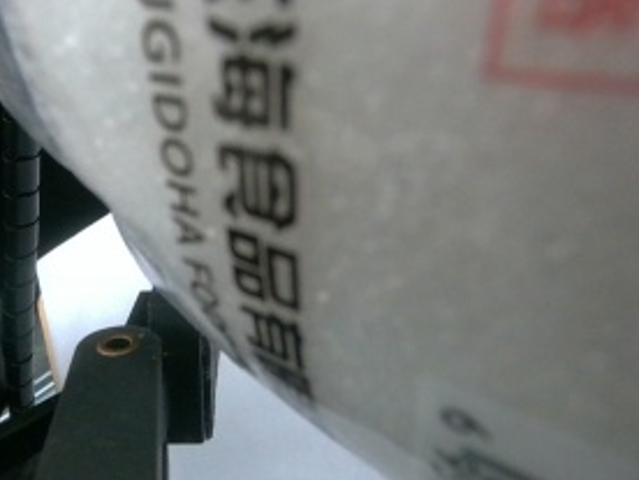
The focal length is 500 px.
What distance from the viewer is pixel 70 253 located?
334 mm

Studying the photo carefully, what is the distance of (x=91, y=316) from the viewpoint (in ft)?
0.981

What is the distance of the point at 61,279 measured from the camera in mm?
322

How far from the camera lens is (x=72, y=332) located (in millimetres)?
295
